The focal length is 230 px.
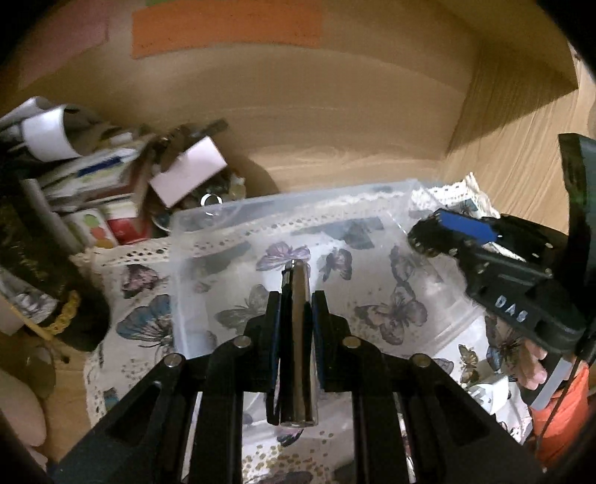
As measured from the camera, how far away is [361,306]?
20.4 centimetres

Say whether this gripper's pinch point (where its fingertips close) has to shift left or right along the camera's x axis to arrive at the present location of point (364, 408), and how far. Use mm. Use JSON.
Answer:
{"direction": "right", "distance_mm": 18}

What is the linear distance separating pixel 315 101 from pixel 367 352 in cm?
27.7

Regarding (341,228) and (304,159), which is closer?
(341,228)

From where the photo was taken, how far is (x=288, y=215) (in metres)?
0.26

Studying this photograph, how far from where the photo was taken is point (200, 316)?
0.585ft

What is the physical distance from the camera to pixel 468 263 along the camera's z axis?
0.10m

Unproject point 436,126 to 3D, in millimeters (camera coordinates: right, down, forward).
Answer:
(255, -210, 327)

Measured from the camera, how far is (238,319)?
184 mm

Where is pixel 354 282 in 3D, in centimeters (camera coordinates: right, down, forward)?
(5.7, 4.2, 22.3)

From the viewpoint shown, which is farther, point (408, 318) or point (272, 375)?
point (408, 318)

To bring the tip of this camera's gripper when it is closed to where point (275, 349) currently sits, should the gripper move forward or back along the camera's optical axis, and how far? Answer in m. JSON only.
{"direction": "back", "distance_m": 0.052}

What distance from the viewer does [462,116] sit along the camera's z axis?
0.31 meters

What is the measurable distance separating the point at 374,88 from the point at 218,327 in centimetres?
34.0

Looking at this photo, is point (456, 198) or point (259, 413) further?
point (456, 198)

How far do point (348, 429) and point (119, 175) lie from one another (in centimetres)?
25.3

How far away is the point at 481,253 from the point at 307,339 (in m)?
0.11

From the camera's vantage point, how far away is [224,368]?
0.206 ft

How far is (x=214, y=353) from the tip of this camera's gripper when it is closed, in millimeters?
67

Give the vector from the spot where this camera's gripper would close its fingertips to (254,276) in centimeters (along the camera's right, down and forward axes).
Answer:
(-4.1, 0.0, 8.5)

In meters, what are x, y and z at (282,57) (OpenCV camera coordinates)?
(-0.017, -0.203, 0.194)

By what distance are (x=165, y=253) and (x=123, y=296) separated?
6.6 centimetres

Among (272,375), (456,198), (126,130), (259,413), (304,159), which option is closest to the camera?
(272,375)

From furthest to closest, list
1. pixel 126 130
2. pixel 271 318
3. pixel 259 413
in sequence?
pixel 126 130
pixel 259 413
pixel 271 318

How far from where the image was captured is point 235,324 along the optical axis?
180 mm

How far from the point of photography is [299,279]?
12.9 cm

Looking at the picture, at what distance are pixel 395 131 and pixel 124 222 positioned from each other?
1.261 ft
